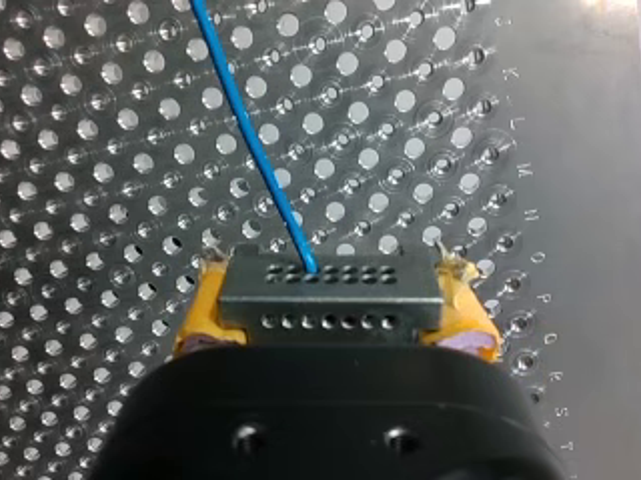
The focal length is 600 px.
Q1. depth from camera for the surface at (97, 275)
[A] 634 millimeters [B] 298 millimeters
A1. B

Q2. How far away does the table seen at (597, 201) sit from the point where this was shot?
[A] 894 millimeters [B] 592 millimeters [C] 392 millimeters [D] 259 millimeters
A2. D

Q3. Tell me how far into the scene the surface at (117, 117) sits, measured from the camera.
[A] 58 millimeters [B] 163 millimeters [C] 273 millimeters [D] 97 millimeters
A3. C

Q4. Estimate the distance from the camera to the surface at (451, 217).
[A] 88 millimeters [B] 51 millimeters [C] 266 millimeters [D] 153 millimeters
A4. C

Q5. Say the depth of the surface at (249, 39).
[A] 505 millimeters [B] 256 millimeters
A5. B

